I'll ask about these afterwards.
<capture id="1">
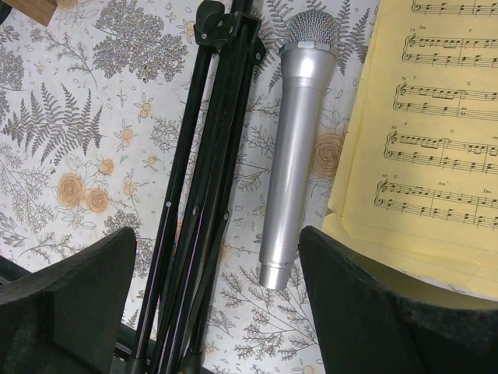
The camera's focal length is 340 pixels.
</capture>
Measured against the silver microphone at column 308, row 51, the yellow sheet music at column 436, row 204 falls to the right in the image.
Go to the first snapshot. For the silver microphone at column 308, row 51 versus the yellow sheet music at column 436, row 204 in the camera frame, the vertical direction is up.
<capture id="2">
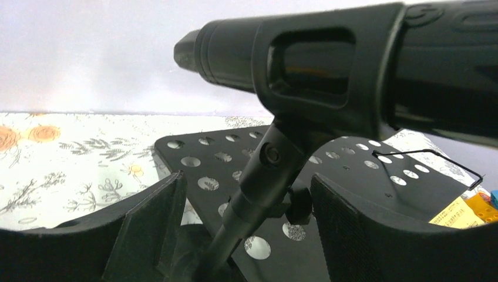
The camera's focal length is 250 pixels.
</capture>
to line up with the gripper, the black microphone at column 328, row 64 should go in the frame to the left.
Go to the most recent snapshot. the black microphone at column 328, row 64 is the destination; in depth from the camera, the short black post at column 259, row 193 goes closer
